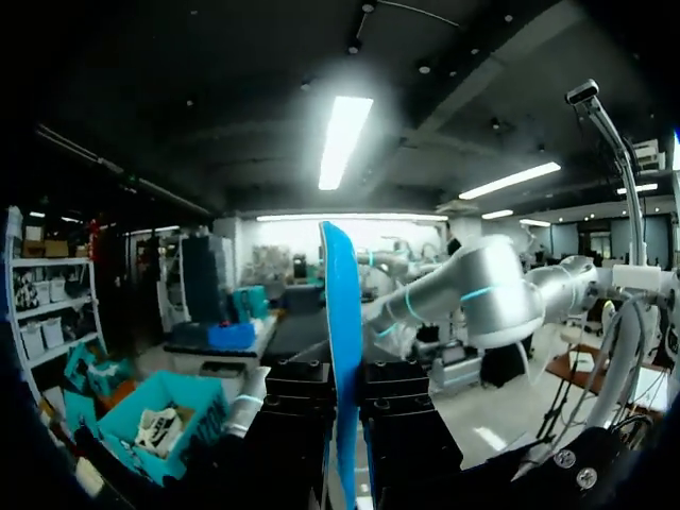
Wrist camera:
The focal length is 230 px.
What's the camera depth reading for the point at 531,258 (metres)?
3.96
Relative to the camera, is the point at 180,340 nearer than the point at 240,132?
Yes
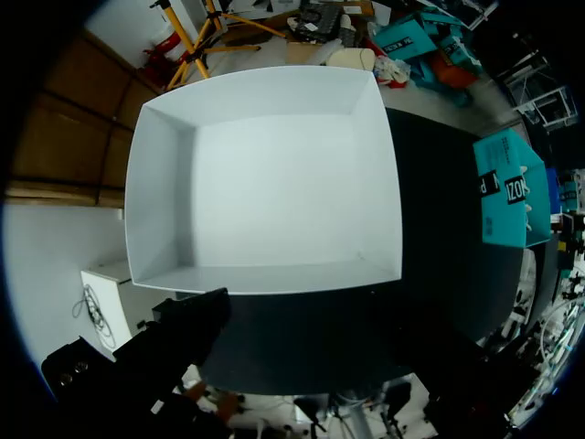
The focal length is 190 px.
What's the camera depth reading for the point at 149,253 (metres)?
0.25
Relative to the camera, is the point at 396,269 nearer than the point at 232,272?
Yes
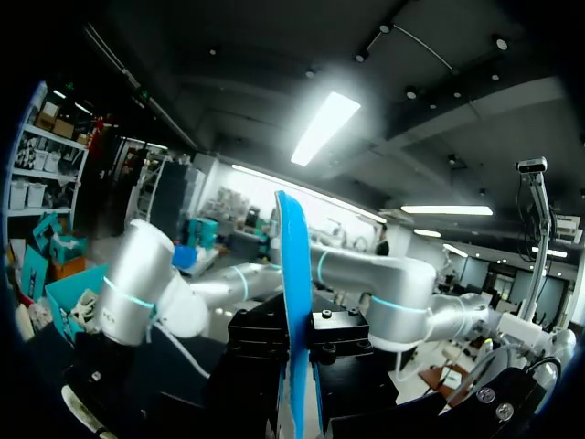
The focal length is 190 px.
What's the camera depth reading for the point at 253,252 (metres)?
2.31
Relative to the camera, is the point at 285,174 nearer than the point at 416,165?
No
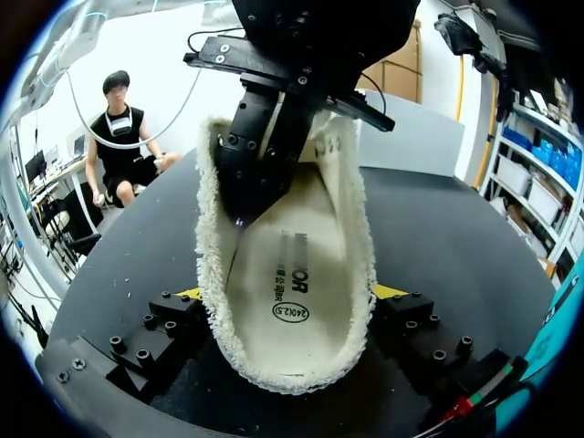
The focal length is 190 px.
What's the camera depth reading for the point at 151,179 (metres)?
1.15
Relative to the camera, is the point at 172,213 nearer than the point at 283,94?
No
